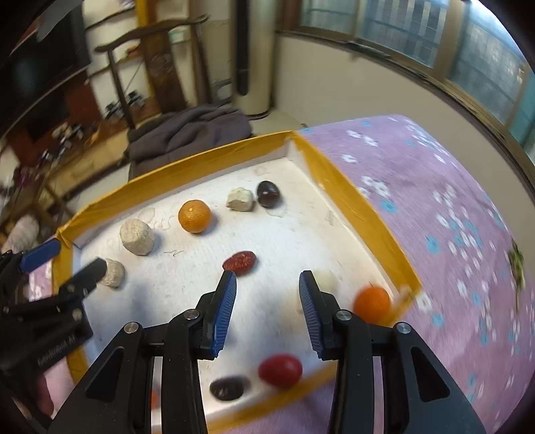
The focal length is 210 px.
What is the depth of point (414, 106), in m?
0.767
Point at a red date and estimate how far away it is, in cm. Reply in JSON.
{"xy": [239, 262], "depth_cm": 17.1}
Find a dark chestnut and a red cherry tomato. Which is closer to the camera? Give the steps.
Dark chestnut: pixel (269, 199), depth ≈ 20.7 cm
Red cherry tomato: pixel (280, 371), depth ≈ 11.7 cm
Compare the depths: 11.7 < 20.7
Answer: red cherry tomato
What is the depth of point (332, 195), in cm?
21.7
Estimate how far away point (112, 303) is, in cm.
14.9
